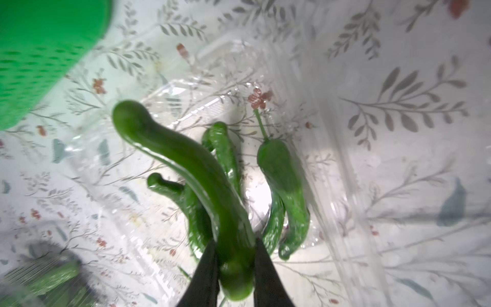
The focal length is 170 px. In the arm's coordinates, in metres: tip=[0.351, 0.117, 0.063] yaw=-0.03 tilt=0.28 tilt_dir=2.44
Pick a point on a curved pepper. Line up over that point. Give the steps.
Curved pepper: at (234, 265)
Spot straight below the gripper: (239, 248)
Offset right in the picture ≈ 0.002 m
Offset up in the picture ≈ 0.007 m, after correcting for the viewing angle (in raw pixels, the point is below the landing spot)
Picture right, in the arm's axes = (cos(yaw), sin(yaw)) = (cos(-0.03), sin(-0.03)) = (1.000, -0.030)
Picture up, in the arm's axes = (-sin(yaw), cos(yaw)) = (0.030, 1.000)
Move = offset right · picture right + offset up · picture up = 0.002 · (1.000, -0.030) + 0.007 · (0.030, 1.000) = (0.002, 0.007) m
Target = tip + move = (0.351, 0.117) + (0.002, 0.007) = (0.353, 0.124) m
Distance to move = √(0.002² + 0.007²) = 0.007 m
Lined up to begin with (within 0.02 m)? 0.007 < 0.02, so yes
